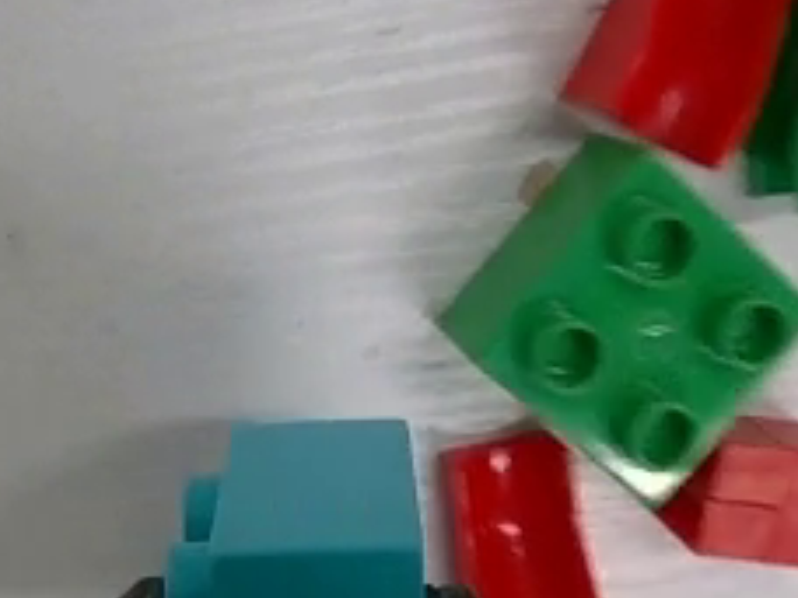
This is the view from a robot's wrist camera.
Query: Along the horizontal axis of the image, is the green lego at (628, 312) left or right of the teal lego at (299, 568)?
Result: right
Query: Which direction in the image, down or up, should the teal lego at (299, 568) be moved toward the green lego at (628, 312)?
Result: up
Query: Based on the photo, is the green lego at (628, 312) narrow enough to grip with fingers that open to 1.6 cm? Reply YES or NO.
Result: NO
